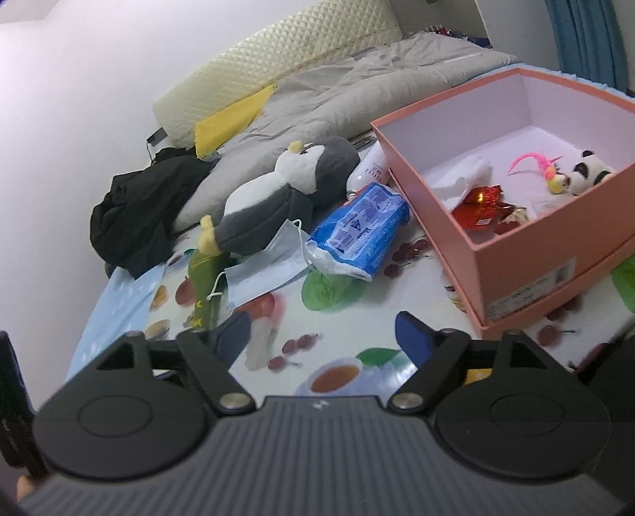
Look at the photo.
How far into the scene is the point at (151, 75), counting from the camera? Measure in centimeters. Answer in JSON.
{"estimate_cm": 165}
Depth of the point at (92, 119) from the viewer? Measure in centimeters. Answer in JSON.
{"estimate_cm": 169}
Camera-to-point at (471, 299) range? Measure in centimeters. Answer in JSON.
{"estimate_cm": 22}
